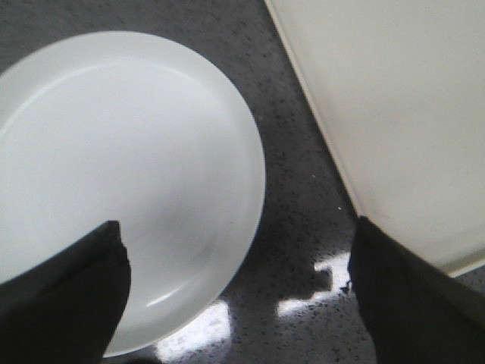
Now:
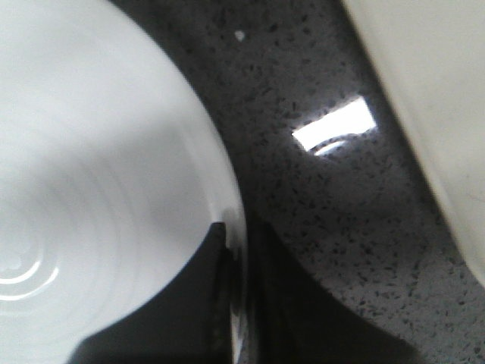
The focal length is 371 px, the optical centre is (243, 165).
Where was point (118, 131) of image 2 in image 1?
[190, 156]
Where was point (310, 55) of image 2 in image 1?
[291, 130]
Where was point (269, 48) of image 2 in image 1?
[272, 124]
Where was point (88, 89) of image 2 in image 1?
[179, 133]
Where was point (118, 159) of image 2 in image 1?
[186, 170]
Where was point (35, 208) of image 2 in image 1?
[134, 192]
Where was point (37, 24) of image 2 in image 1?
[163, 102]
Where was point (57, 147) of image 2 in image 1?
[156, 160]
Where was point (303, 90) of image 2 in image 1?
[287, 146]
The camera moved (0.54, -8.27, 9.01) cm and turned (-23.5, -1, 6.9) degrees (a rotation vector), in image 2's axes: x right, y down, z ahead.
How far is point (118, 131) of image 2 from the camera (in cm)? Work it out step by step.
Same point in image 1: (190, 156)
Lens distortion: small
With the camera's turn undone = (190, 156) rotated by (23.5, 1, -6.9) degrees = (181, 1)
Parallax in y = 1 - 131 = -130 px
Pixels from centre = 1 - 165 = -164 px
Depth = (focal length * move down - pixels from centre * move ahead) / parallax = (371 * (-8.27) - (-164) * 9.01) / (-130) = (-3068.17 - (-1477.64)) / (-130) = -1590.53 / (-130) = 12.2 cm
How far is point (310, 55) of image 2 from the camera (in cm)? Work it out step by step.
Same point in image 1: (291, 130)
Lens distortion: small
With the camera's turn undone = (291, 130) rotated by (23.5, 1, -6.9) degrees = (290, -47)
Parallax in y = -47 - 55 = -102 px
Pixels from centre = -47 - 165 = -212 px
Depth = (focal length * move down - pixels from centre * move ahead) / parallax = (371 * (-8.27) - (-212) * 9.01) / (-102) = (-3068.17 - (-1910.12)) / (-102) = -1158.05 / (-102) = 11.4 cm
